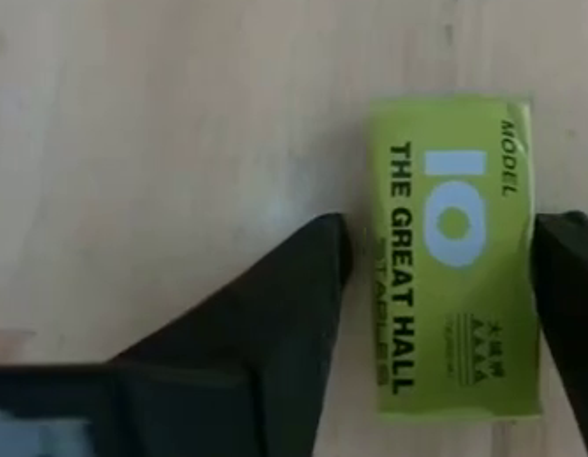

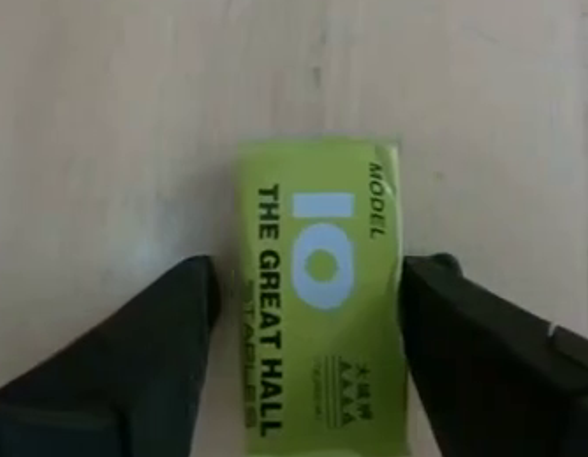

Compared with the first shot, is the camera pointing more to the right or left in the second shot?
Right
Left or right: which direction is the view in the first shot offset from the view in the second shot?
Left
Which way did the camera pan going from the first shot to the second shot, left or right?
Right
